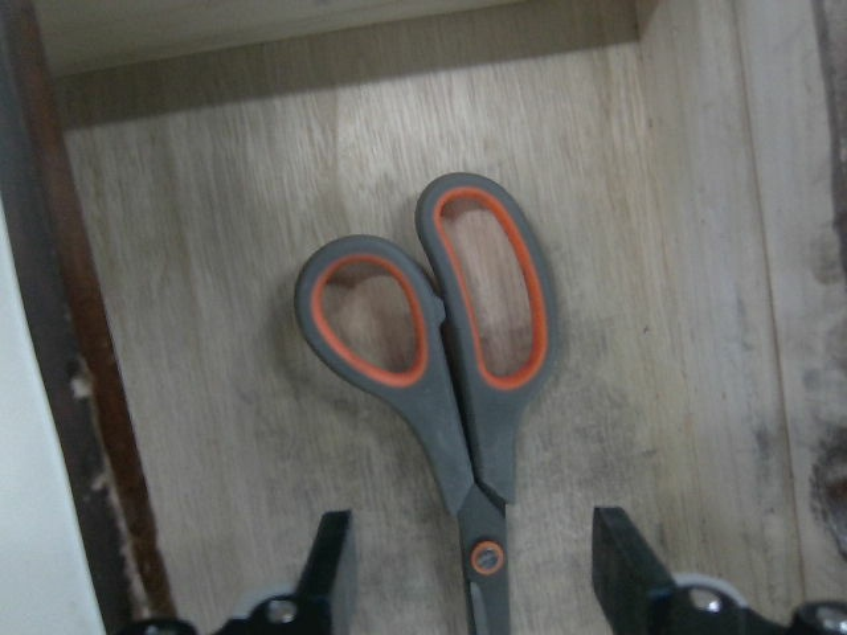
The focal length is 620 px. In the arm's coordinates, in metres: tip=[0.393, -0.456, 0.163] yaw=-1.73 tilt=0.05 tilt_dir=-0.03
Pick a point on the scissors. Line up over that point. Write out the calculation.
Scissors: pixel (463, 416)
Where the gripper would land: (465, 492)
Offset right in the image ≈ -0.001 m
Offset up in the image ≈ 0.025 m
Image right, in the arm's axes = (cos(yaw), sin(yaw)) = (cos(-1.73), sin(-1.73)) = (-0.159, -0.987)
Image up, in the arm's axes = (-sin(yaw), cos(yaw)) = (0.987, -0.159)
Move = offset right × image right + offset up × image up = -0.001 × (-0.159, -0.987) + 0.025 × (0.987, -0.159) = (0.025, -0.003) m
Goal = tip + move = (0.393, -0.456) + (0.025, -0.003) = (0.418, -0.459) m
Length of the move = √(0.025² + (-0.003)²) = 0.025 m
Lined up to begin with (within 0.02 m)? 0.025 ≥ 0.02, so no
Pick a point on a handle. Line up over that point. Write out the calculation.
Handle: pixel (495, 400)
Where the gripper would land: (465, 492)
Offset right in the image ≈ 0.009 m
Offset up in the image ≈ 0.030 m
Image right, in the arm's axes = (cos(yaw), sin(yaw)) = (cos(-1.73), sin(-1.73)) = (-0.159, -0.987)
Image up, in the arm's axes = (-sin(yaw), cos(yaw)) = (0.987, -0.159)
Move = offset right × image right + offset up × image up = 0.009 × (-0.159, -0.987) + 0.030 × (0.987, -0.159) = (0.028, -0.014) m
Goal = tip + move = (0.393, -0.456) + (0.028, -0.014) = (0.421, -0.470) m
Length of the move = √(0.028² + (-0.014)²) = 0.031 m
Lined up to begin with (within 0.02 m)? 0.031 ≥ 0.02, so no
